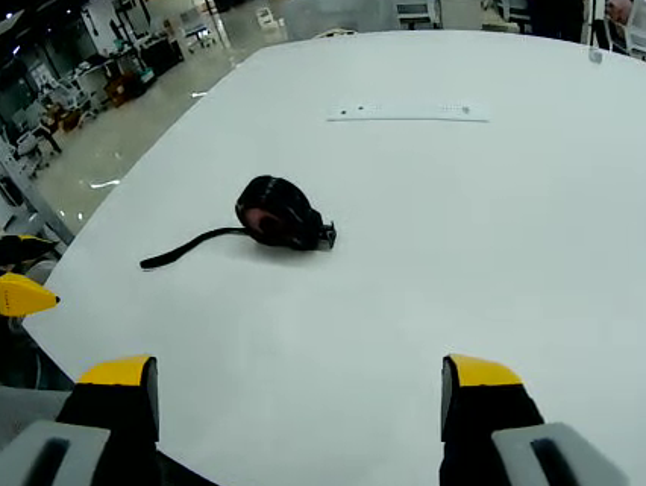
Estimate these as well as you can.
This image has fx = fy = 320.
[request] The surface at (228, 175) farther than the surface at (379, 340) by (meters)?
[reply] 0.226 metres
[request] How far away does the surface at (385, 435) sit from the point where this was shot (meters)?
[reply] 0.236 metres
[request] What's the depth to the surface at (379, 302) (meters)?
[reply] 0.318 metres
